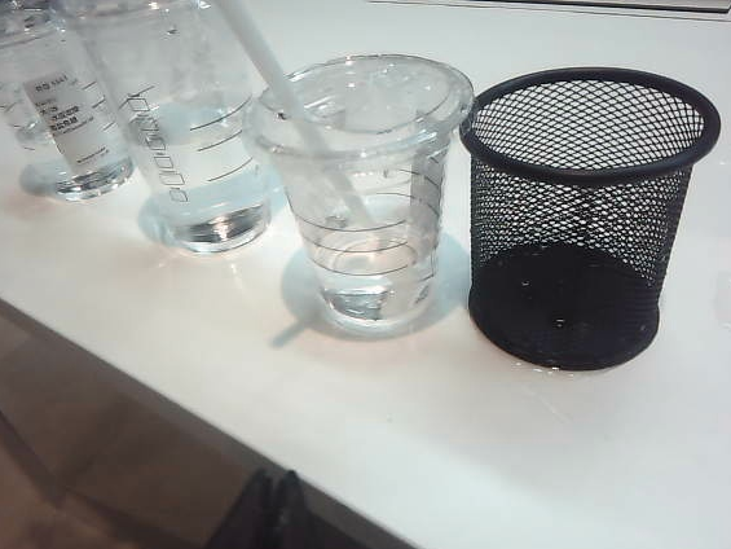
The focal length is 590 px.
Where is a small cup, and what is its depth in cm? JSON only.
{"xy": [386, 112], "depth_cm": 23.7}
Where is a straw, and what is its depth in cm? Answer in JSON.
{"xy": [300, 115], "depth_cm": 22.5}
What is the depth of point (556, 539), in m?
0.20
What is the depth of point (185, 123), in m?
0.30
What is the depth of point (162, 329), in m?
0.31
